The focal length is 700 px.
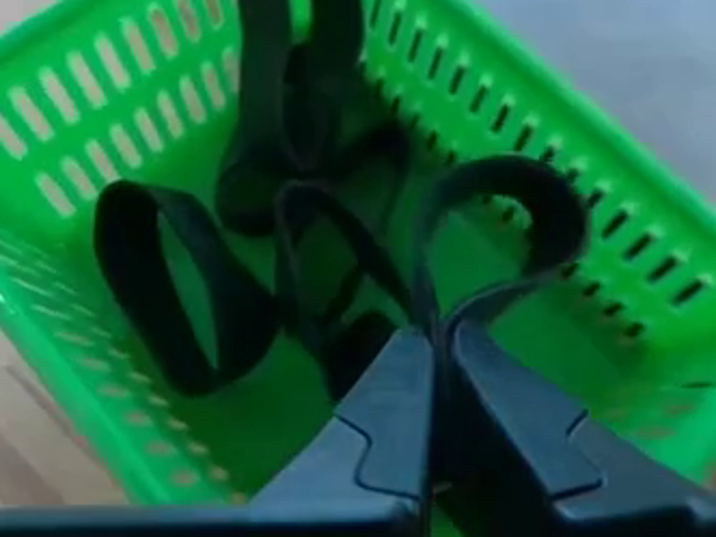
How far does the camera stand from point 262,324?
16.5 cm

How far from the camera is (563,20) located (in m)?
1.28

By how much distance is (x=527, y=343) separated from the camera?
17.6 centimetres

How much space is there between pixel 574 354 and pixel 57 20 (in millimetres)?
141

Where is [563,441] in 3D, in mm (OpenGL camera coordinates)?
(20, -17, -68)

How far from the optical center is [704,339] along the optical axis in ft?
0.49

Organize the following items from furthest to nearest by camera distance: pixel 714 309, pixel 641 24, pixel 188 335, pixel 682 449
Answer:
pixel 641 24 → pixel 188 335 → pixel 714 309 → pixel 682 449

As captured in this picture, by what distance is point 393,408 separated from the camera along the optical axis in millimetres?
75

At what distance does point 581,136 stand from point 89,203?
4.64 inches

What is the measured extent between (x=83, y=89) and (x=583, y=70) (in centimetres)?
122.2

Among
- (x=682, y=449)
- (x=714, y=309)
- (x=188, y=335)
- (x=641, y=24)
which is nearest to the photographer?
(x=682, y=449)

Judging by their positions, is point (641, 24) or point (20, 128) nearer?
point (20, 128)

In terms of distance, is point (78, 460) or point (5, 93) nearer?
point (5, 93)

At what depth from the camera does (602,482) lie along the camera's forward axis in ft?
0.20

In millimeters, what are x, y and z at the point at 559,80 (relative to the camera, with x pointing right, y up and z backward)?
(42, 39, -142)

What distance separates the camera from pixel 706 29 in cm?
128.6

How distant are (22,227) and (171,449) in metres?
0.07

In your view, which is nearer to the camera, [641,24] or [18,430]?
[18,430]

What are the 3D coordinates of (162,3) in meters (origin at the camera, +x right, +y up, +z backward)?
(-0.044, 0.060, -0.156)

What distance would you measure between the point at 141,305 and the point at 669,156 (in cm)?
120.1

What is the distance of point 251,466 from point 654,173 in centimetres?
11.0

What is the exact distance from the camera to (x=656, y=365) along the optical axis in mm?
164

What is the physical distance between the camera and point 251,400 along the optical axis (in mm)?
172
